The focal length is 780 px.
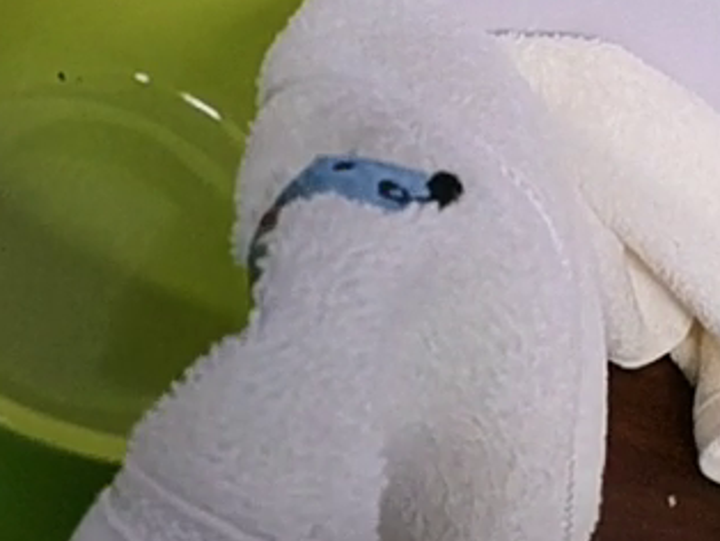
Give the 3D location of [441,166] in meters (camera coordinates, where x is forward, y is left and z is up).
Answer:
(0.092, -0.010, 0.012)

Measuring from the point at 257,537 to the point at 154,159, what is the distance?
11.0 centimetres

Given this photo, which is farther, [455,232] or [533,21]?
[533,21]

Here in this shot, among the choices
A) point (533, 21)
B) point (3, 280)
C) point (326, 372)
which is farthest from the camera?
point (533, 21)

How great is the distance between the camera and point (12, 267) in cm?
13.5

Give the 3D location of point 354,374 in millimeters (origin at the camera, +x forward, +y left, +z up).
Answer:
(72, 0, -10)

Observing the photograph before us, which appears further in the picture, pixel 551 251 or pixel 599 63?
pixel 599 63

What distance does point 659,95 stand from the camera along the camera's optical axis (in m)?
0.220

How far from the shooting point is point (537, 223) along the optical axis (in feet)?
0.310

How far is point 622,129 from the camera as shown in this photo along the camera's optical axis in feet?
0.697

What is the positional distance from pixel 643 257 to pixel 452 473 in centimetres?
14.3

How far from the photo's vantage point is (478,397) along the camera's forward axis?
0.291ft

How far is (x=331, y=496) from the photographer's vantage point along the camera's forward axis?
2.61 inches

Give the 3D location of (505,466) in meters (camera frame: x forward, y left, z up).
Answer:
(0.094, -0.018, -0.024)

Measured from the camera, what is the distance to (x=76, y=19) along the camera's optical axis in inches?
5.60

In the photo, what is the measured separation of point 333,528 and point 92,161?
0.109 metres

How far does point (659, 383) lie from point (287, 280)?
208mm

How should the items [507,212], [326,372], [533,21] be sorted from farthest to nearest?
[533,21], [507,212], [326,372]

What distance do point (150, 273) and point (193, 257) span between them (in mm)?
10

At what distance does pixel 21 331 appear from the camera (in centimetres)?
13.1

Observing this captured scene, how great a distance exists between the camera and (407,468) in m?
0.087

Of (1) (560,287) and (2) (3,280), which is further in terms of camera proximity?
(2) (3,280)

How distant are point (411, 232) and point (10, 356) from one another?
0.083m
